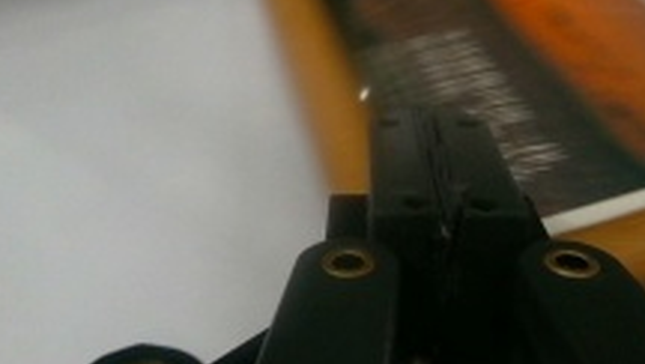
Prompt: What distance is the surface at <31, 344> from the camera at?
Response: Somewhere near 17.6 cm.

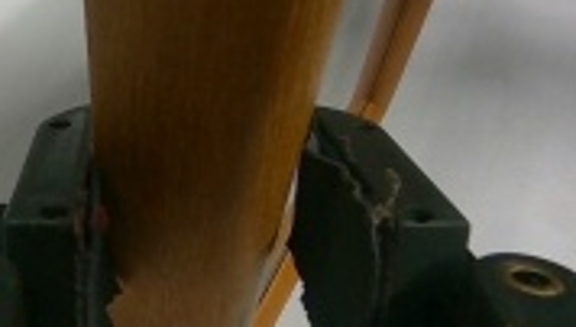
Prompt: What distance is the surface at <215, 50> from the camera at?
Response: Somewhere near 6.9 cm.

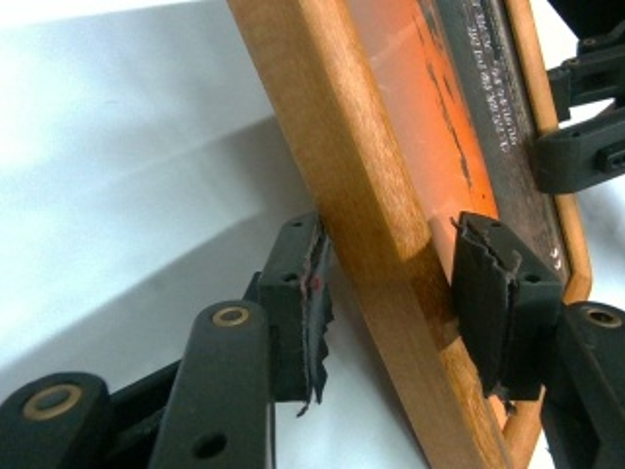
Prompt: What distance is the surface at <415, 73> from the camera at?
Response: Somewhere near 10.2 cm.

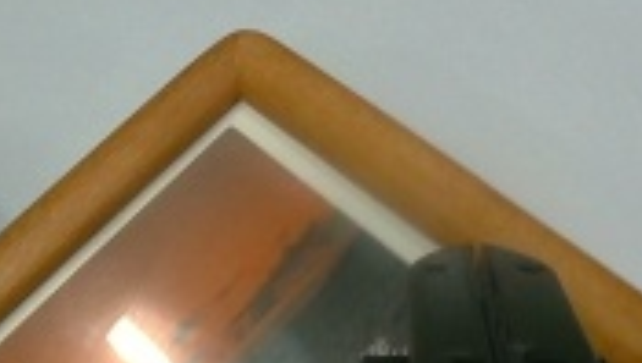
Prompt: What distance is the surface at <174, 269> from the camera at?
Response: Somewhere near 14.9 cm.

